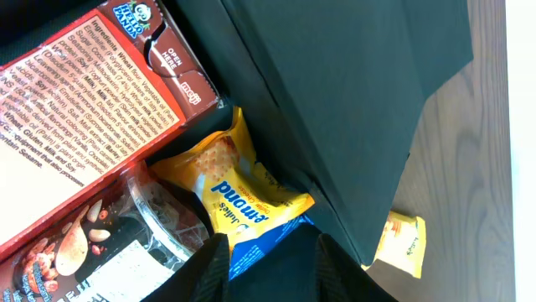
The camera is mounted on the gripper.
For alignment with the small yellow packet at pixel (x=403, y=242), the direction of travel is right.
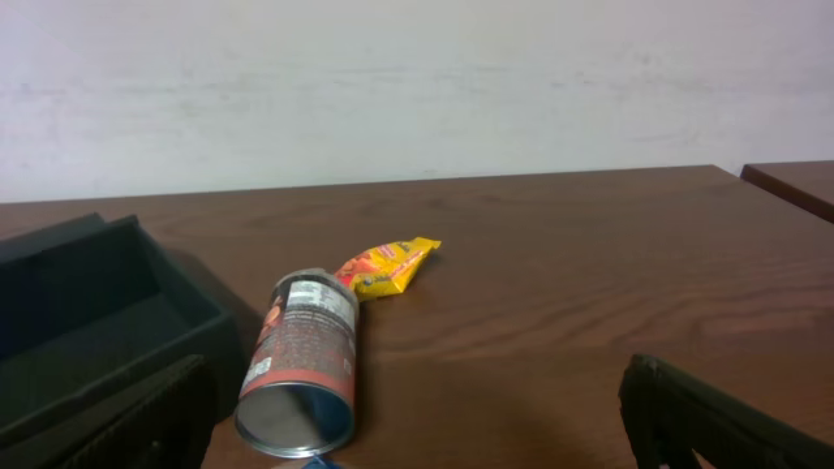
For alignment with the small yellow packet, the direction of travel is left.
